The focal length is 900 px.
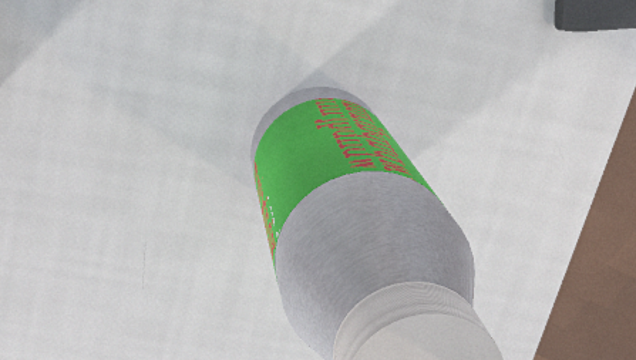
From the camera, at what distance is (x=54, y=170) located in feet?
0.943

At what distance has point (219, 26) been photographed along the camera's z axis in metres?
0.280

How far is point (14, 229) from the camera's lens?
292 millimetres

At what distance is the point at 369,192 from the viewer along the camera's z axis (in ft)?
0.656

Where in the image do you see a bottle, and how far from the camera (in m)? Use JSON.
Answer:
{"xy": [374, 272], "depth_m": 0.181}

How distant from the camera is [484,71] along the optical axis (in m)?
0.297

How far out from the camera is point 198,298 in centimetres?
31.0

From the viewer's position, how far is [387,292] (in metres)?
0.172

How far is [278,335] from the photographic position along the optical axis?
1.048 ft

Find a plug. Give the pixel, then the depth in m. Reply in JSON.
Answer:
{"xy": [622, 4], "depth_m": 0.288}
